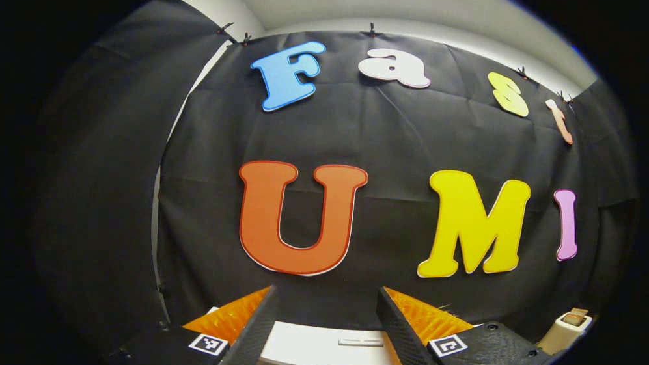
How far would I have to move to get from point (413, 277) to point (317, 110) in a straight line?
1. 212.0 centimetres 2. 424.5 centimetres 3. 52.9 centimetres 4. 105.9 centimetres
3
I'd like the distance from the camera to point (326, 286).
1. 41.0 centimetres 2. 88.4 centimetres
1
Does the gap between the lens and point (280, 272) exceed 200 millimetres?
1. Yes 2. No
1
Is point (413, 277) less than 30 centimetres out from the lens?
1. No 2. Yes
1
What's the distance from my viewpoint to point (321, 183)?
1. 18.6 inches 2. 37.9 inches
1
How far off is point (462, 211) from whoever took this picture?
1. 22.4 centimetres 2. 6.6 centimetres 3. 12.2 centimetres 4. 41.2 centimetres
4
